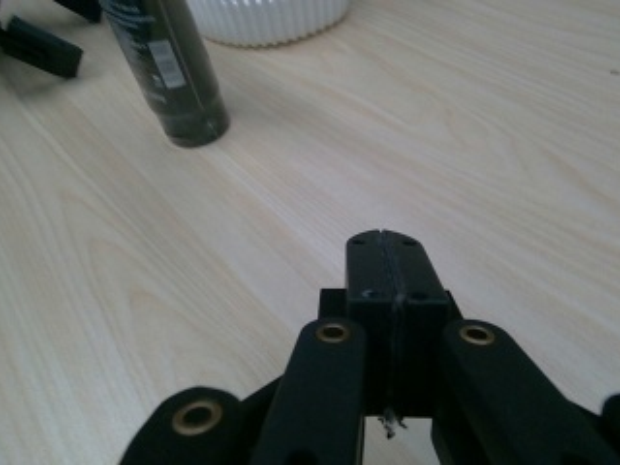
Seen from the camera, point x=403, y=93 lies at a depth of 24 cm.
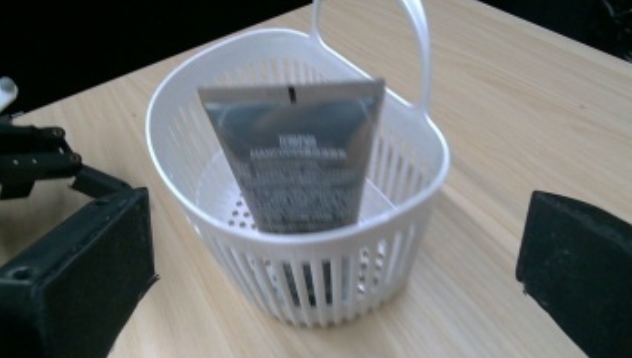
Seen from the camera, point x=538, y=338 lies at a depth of 21 cm.
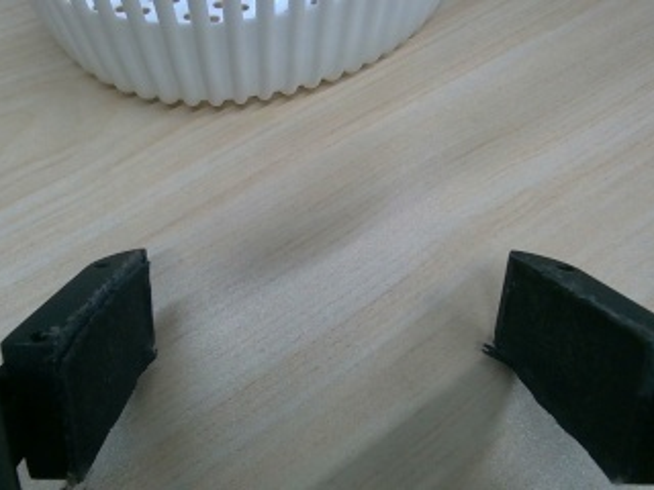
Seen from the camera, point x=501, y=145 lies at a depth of 14 cm.
